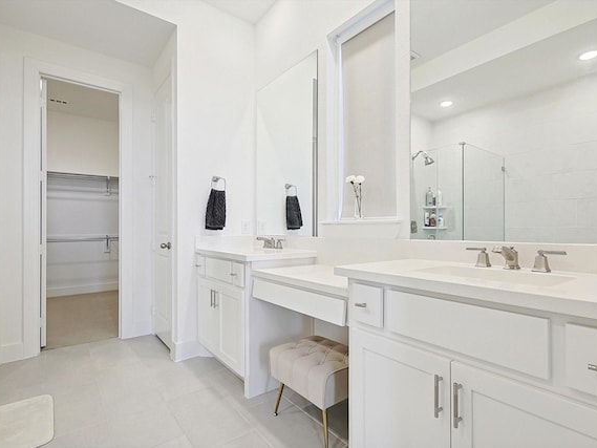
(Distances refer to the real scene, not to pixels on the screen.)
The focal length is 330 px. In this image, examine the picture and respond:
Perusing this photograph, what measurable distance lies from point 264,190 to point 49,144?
3.84 metres

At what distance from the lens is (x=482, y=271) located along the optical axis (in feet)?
4.25

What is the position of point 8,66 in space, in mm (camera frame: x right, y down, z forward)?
(-2330, -1268, 2727)

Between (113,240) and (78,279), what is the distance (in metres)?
0.76

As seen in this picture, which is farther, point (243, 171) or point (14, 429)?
point (243, 171)

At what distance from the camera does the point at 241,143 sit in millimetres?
2978

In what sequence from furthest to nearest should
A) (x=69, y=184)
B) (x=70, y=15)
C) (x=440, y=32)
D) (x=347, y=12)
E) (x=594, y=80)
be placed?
(x=69, y=184)
(x=70, y=15)
(x=347, y=12)
(x=440, y=32)
(x=594, y=80)

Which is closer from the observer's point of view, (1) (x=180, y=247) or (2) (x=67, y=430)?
(2) (x=67, y=430)

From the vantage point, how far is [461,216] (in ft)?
5.14

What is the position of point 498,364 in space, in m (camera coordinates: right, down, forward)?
(0.53, 0.37, 0.85)

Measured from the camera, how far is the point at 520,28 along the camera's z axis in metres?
1.34

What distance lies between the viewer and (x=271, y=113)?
2.82 metres

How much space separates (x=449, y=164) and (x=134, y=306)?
3.06 m

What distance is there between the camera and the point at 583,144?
1182mm

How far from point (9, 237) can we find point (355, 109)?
9.42 feet

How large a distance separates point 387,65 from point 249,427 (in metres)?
2.15

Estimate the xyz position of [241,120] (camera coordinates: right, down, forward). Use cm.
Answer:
(-51, -94, 298)

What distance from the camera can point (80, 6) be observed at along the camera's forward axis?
2.50m

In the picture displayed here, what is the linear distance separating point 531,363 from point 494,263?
2.22 ft

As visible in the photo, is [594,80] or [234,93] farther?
[234,93]

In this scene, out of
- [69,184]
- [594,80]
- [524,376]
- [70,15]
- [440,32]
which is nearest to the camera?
[524,376]

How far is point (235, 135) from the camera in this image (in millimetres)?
2943

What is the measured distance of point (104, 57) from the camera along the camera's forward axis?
3.15 meters
